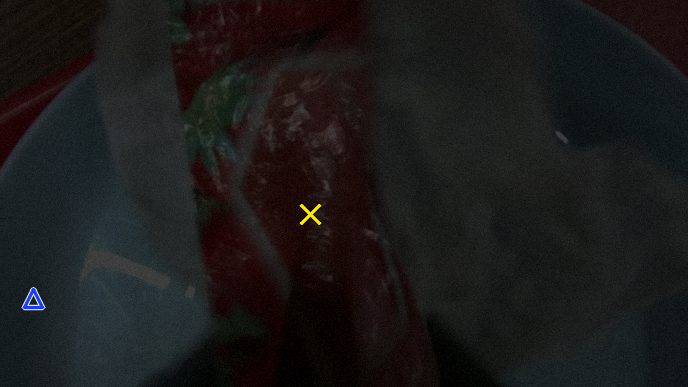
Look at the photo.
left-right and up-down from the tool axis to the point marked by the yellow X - 3 mm to the left and 37 mm up
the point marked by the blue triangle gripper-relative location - 68 mm to the left, 11 mm up and 2 mm back
